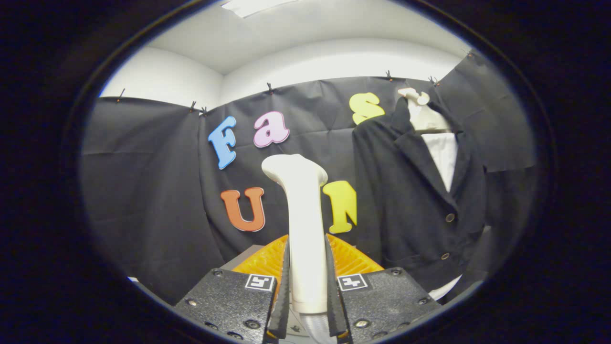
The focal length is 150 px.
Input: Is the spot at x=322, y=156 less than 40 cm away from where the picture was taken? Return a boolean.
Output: false
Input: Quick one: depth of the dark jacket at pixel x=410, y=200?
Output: 24.0 cm
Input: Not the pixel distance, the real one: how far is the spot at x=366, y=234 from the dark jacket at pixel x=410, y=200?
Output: 12.5 cm
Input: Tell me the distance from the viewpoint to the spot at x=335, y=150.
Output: 71.7 cm
